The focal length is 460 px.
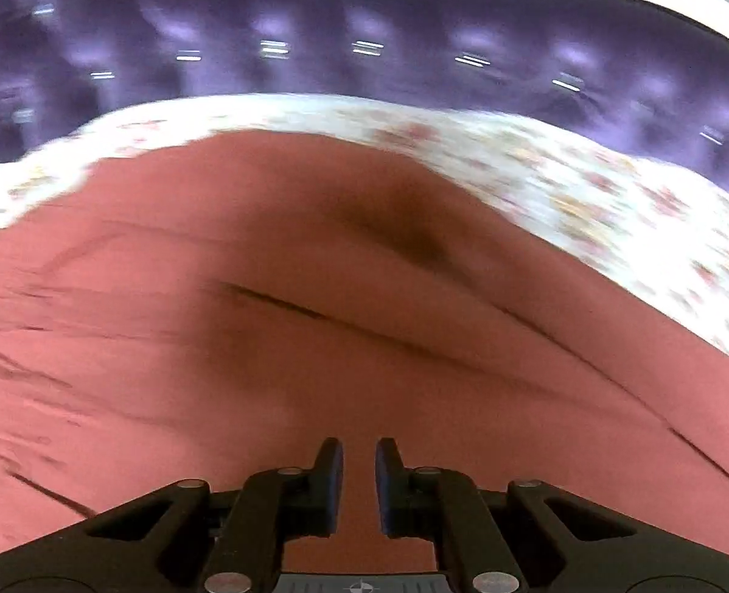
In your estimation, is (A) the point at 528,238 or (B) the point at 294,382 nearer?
(B) the point at 294,382

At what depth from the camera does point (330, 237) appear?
0.887ft

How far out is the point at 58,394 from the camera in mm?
198

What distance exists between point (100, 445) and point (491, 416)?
0.192m

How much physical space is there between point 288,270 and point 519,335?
0.438 ft

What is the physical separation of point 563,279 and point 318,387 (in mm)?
162

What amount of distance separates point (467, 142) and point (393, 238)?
0.520 feet

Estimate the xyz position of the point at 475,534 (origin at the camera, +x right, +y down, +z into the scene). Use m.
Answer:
(0.020, 0.041, 0.069)

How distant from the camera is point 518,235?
27.9 cm

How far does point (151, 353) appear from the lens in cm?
21.7

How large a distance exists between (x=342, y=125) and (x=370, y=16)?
126 millimetres

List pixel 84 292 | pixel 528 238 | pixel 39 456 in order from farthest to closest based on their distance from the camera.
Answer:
1. pixel 528 238
2. pixel 84 292
3. pixel 39 456

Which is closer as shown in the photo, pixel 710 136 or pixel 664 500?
pixel 664 500

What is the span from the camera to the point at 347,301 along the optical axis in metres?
0.241

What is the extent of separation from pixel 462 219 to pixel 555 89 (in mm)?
233

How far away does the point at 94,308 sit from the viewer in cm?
23.2

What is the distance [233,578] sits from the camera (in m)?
0.056

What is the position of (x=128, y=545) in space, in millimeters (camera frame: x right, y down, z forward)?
(-39, 40, 59)

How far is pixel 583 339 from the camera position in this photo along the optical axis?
0.787 ft

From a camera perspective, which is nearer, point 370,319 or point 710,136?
point 370,319

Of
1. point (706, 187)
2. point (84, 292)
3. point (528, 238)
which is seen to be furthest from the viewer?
point (706, 187)

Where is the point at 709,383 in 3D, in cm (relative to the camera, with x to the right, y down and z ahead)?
(22.1, 4.9, 22.4)

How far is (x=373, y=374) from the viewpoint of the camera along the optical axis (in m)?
0.218
